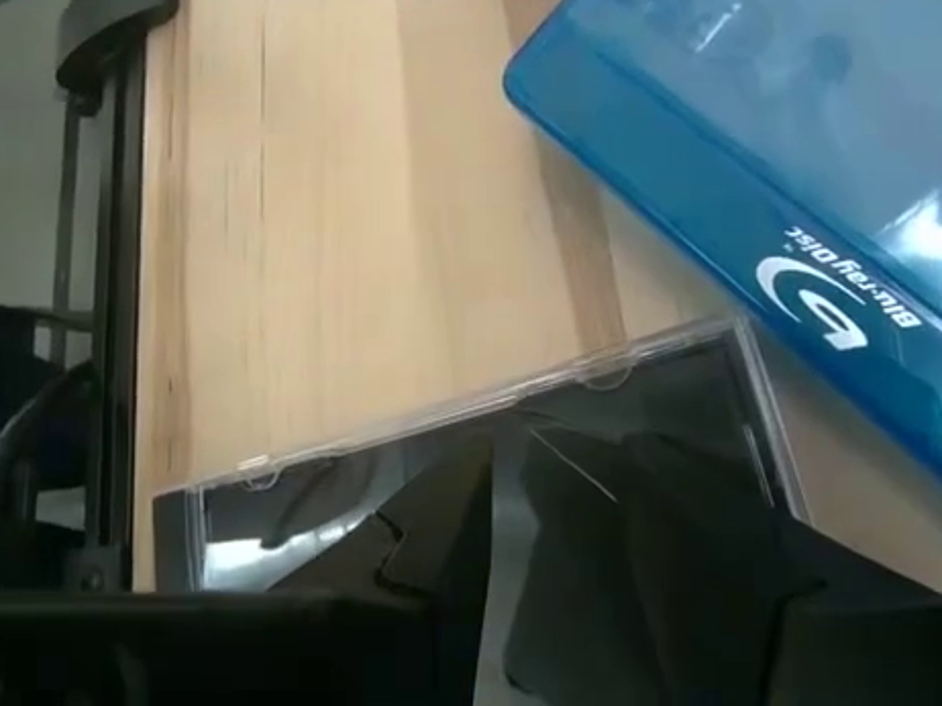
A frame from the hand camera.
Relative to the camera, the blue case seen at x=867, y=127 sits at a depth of nine centimetres.
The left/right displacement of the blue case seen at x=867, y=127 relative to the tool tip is four centimetres to the right.
